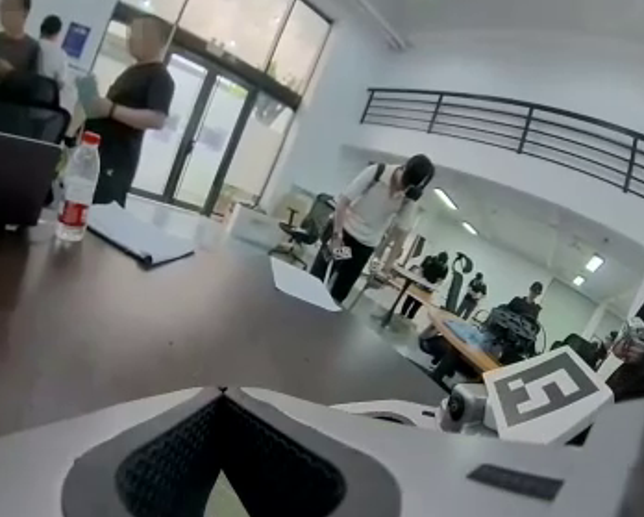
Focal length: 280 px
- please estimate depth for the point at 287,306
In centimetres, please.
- 68.1cm.
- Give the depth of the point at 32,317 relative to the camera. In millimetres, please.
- 214mm.
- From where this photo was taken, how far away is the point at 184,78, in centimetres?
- 315.4cm.
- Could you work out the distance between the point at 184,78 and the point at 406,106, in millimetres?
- 3579mm.
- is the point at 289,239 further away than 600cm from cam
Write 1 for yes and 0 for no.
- 0
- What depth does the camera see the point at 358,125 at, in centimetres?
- 504.1cm.
